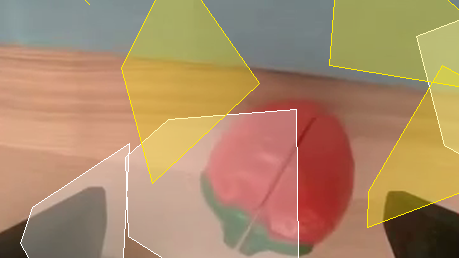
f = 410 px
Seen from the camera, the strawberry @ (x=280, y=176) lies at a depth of 4 in.
